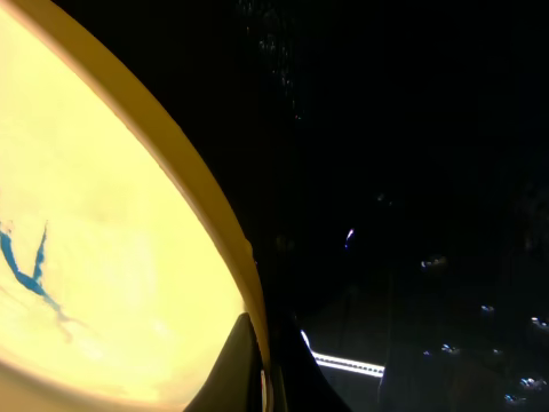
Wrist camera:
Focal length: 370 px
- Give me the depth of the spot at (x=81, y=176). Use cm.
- 8.7 centimeters
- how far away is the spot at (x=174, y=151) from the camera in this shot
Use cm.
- 7.4 centimeters
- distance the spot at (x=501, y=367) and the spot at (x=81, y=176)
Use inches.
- 4.5 inches
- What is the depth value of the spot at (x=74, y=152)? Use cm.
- 8.3 centimeters
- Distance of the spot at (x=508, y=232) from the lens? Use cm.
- 7.5 centimeters
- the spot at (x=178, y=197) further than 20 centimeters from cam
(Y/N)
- N
